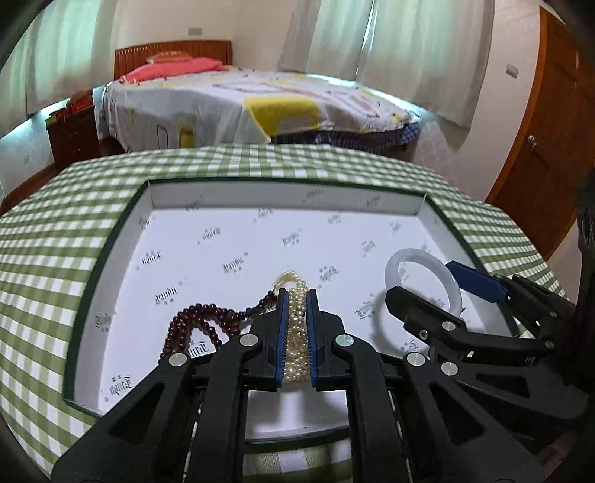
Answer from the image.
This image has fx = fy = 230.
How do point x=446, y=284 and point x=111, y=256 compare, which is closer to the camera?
point x=111, y=256
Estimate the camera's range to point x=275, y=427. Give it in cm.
9.6
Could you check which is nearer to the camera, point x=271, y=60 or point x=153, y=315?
point x=153, y=315
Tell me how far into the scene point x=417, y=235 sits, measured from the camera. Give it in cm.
24.9
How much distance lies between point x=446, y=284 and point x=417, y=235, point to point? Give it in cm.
10.8
